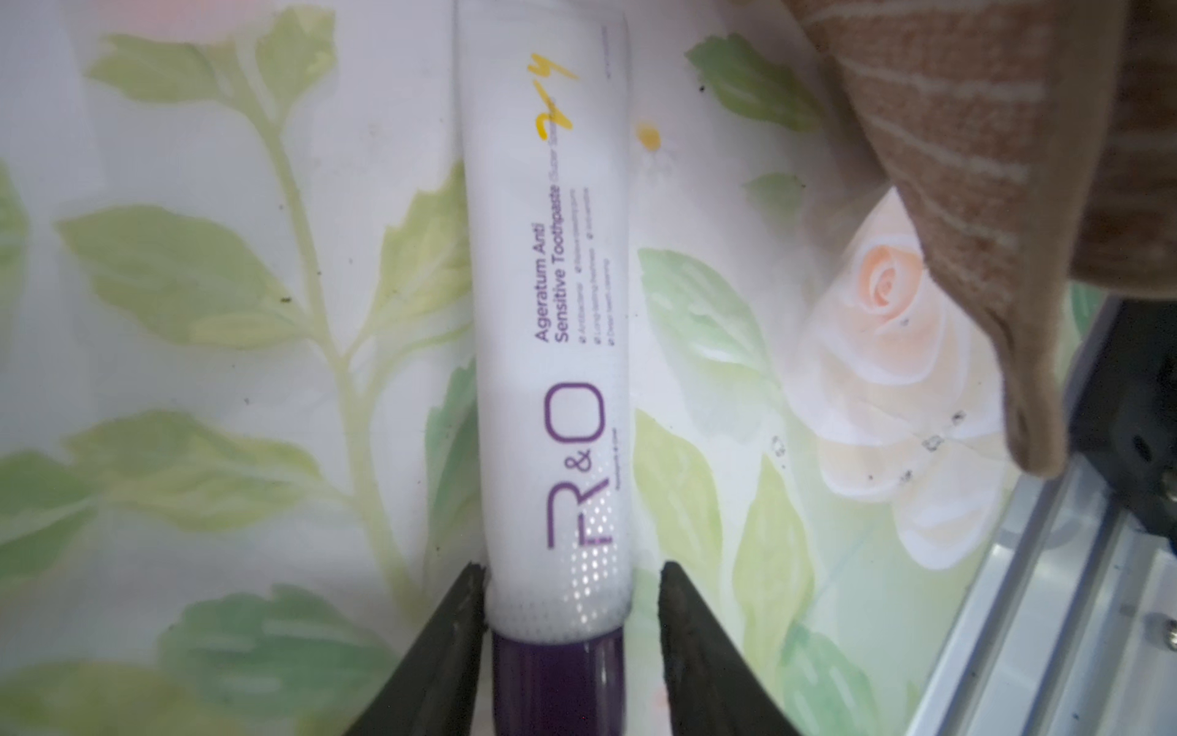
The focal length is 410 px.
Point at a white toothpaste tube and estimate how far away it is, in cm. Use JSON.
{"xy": [541, 52], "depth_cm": 10.4}
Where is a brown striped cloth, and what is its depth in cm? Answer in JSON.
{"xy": [1015, 100], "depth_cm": 6.6}
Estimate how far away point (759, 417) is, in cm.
11.9
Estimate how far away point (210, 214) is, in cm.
9.1
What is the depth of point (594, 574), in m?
0.083
